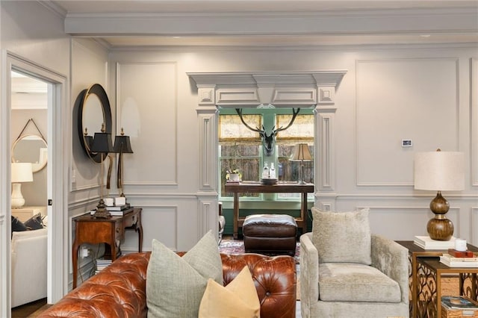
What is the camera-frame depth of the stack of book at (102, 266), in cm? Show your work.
Edge pixels: (95, 271), (111, 260)
True size across the line of sight ≈ 20.4 cm
Size in pixels = sqrt((111 - 95)^2 + (271 - 260)^2) = 19 px
Focal length ≈ 390 px
Depth = focal length * true size / size in pixels = 390 * 20.4 / 19 = 418.7 cm
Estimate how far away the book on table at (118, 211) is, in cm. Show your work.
Edge pixels: (107, 209), (133, 207)
True size across the line of sight ≈ 27.8 cm
Size in pixels = sqrt((133 - 107)^2 + (209 - 207)^2) = 26 px
Depth = focal length * true size / size in pixels = 390 * 27.8 / 26 = 417.0 cm
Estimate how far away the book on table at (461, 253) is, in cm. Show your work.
Edge pixels: (447, 252), (474, 254)
True size across the line of sight ≈ 18.9 cm
Size in pixels = sqrt((474 - 447)^2 + (254 - 252)^2) = 27 px
Depth = focal length * true size / size in pixels = 390 * 18.9 / 27 = 273.0 cm
